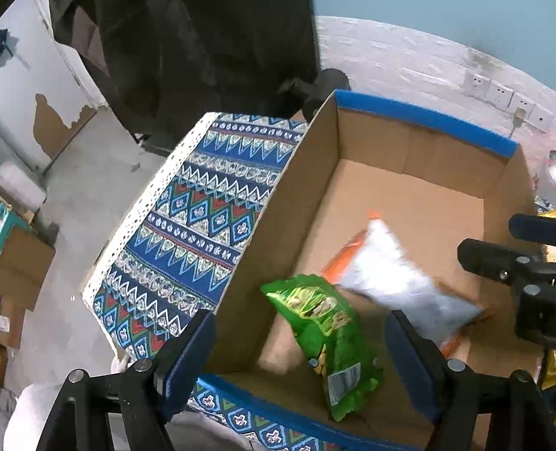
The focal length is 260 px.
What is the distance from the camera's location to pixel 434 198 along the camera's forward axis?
28.6 cm

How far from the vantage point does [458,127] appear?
210 millimetres

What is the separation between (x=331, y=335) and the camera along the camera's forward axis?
0.18 metres

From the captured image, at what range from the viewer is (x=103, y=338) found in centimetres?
68.7

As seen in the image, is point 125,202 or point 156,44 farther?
point 125,202

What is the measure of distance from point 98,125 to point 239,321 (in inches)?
81.84

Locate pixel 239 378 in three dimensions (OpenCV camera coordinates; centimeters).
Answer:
(-3.3, 12.2, 18.1)

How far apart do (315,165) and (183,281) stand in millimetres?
206

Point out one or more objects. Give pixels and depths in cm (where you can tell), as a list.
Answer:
- dark sheet (200, 30): 38.0 cm
- blue patterned cloth (200, 228): 33.9 cm
- grey concrete floor (73, 194)

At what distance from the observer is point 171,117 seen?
24.47 inches

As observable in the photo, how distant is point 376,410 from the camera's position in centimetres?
18.7

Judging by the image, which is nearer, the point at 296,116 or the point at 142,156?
the point at 296,116

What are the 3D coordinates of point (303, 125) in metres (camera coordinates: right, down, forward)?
(0.037, -0.158, 0.385)

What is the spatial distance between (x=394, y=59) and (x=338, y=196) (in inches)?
26.17

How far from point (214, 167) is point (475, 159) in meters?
0.36

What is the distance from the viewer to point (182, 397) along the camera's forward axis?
0.07m

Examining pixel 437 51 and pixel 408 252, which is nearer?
pixel 408 252

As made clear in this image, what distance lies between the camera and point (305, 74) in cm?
75.8
